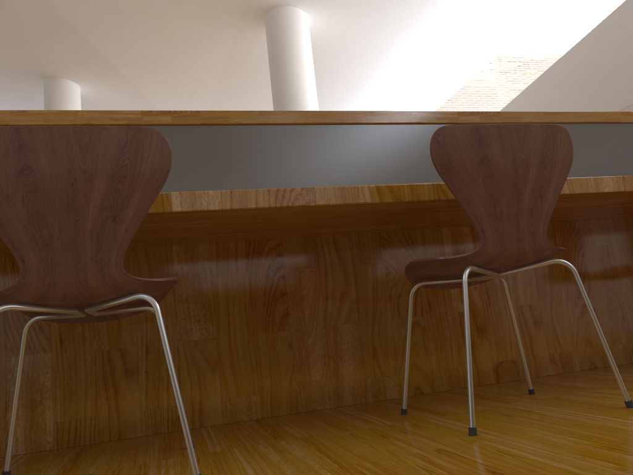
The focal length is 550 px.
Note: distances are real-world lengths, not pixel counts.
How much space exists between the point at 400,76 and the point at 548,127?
5.43 m

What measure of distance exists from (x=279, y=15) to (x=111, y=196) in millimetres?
4570

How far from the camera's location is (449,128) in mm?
1273

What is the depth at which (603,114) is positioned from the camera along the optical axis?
2.30m

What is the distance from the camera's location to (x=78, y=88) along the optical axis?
7.00 metres

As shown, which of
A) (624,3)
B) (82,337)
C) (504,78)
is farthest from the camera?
(504,78)

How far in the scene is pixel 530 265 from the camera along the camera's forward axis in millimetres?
1353

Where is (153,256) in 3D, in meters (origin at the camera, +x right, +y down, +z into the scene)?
(-0.50, 0.06, 1.70)

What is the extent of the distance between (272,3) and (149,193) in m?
4.56

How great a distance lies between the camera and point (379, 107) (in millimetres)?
7346

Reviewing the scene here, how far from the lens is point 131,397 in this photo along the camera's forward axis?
1606 millimetres

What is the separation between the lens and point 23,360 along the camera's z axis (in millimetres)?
1253

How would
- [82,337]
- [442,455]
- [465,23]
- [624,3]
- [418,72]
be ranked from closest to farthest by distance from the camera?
[442,455] < [82,337] < [624,3] < [465,23] < [418,72]

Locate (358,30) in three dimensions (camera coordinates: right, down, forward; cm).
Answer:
(42, -210, 556)

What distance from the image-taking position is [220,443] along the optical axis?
4.45ft

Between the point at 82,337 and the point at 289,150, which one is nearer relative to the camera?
the point at 82,337

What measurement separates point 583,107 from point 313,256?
3.05 metres

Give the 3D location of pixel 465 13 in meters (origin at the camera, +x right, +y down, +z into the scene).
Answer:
(1.43, -2.15, 5.26)

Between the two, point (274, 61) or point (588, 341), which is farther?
point (274, 61)

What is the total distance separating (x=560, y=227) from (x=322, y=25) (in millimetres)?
4063

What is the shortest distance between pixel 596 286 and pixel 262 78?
5.27 metres

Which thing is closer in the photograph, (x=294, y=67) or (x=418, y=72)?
(x=294, y=67)

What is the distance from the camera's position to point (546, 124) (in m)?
1.34
